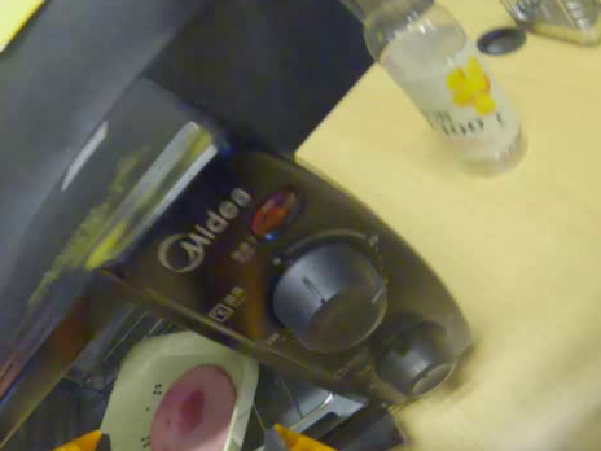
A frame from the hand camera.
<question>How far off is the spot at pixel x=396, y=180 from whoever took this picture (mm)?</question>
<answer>336 millimetres</answer>
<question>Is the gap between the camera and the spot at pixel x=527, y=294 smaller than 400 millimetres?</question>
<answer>Yes</answer>
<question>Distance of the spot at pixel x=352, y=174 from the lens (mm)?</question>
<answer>376 millimetres</answer>
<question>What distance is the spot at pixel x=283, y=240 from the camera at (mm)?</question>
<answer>111 millimetres</answer>
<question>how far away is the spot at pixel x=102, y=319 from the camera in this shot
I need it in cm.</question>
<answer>10.1 centimetres</answer>
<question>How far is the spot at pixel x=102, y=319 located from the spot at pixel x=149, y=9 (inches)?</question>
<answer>16.7 inches</answer>
